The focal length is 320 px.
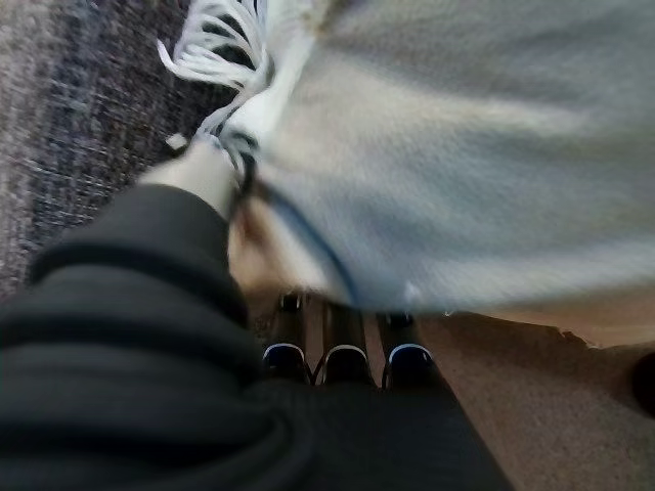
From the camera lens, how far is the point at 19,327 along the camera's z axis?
0.137 ft

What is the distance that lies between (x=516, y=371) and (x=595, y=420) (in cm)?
7.3

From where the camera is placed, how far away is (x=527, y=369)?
0.354m

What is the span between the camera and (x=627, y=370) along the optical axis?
0.992ft

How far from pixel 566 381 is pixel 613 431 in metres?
0.052

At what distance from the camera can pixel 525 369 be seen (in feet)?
1.165

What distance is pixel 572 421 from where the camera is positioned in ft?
1.058

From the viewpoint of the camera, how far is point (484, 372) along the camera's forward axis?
0.381m

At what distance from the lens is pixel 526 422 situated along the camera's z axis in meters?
0.349

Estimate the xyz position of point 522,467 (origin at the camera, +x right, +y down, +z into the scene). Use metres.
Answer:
(0.238, 0.266, 0.347)

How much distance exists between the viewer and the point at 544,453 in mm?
335

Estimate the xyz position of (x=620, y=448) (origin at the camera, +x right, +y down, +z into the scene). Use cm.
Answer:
(29.8, 21.3, 29.6)

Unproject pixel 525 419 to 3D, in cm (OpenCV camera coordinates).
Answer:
(24.2, 21.5, 35.0)

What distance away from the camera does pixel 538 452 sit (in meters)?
0.339
